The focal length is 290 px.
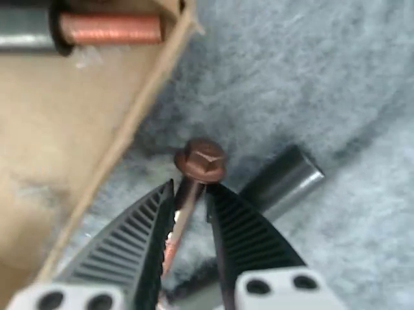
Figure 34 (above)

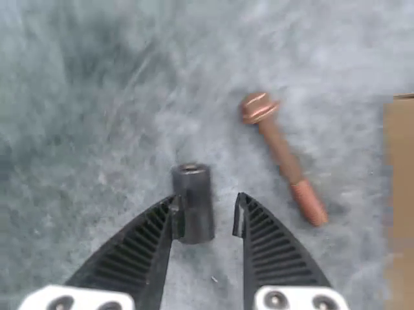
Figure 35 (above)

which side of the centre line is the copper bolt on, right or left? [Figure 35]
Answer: right
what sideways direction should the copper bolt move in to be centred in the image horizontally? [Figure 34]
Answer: right
